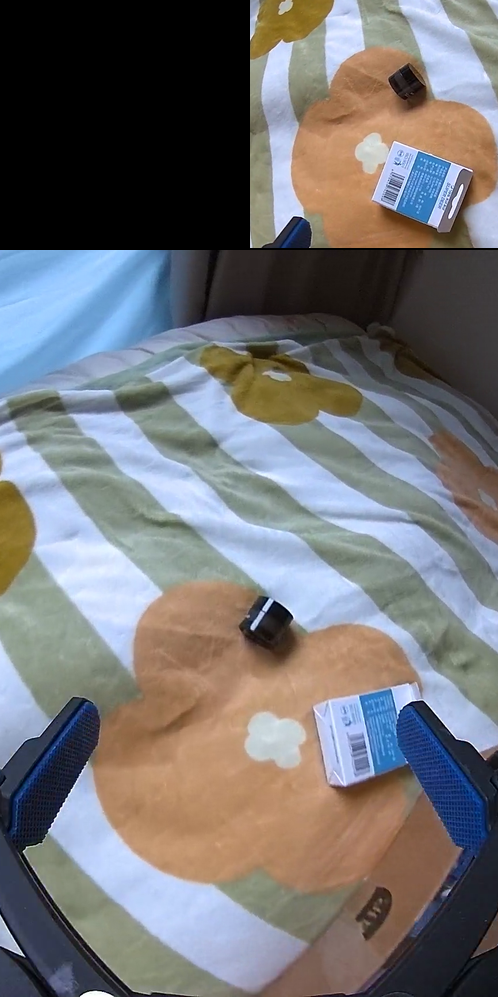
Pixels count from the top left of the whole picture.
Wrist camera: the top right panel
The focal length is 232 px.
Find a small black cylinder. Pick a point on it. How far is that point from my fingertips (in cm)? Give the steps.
Where the fingertips would meet: pixel (403, 216), depth ≈ 12.9 cm
Small black cylinder: pixel (406, 82), depth ≈ 25.1 cm
Ahead = object depth − fingertip depth = 25.1 − 12.9 = 12.2 cm
Right of the fingertips ≈ 0.4 cm
Down from the fingertips ≈ -11.5 cm
Distance = √(ahead² + right² + down²) = √(12.2² + 0.4² + (-11.5)²) = 16.8 cm
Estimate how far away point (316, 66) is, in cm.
31.3
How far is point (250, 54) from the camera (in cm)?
37.0
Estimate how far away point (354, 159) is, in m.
0.273
